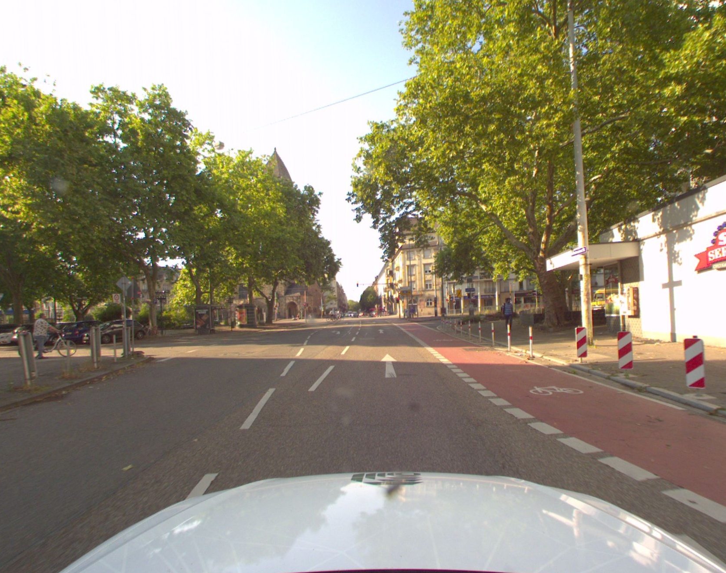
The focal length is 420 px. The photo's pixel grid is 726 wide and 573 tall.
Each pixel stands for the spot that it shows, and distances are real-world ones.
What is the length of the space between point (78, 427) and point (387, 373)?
5.97 meters

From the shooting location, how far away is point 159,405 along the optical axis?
713 centimetres

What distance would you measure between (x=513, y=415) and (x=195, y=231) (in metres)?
32.3

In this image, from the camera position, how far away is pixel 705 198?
1134 centimetres

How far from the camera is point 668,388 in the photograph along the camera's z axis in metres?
6.85

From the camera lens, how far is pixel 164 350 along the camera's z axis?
18956 mm

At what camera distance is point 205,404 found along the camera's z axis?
7024 mm

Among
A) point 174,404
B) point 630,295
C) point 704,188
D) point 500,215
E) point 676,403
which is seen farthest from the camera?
point 500,215

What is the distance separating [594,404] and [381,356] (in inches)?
307

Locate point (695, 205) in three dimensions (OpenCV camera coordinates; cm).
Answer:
(942, -224, 1175)

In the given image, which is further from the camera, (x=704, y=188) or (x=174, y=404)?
(x=704, y=188)

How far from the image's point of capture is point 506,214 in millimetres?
16583

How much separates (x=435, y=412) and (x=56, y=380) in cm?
949

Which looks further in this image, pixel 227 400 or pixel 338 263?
pixel 338 263

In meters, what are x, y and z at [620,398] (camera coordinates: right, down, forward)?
(4.10, 1.77, 6.49)

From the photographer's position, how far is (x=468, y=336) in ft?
72.7

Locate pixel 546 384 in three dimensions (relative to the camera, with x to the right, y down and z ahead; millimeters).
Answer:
(3538, 1865, 7894)

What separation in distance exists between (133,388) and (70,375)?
276cm

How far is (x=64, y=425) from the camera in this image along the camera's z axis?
611 cm

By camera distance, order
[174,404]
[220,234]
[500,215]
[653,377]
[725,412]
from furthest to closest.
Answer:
[220,234]
[500,215]
[653,377]
[174,404]
[725,412]

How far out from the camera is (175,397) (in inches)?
307

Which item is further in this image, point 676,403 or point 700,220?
point 700,220

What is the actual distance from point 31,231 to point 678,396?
95.4 feet
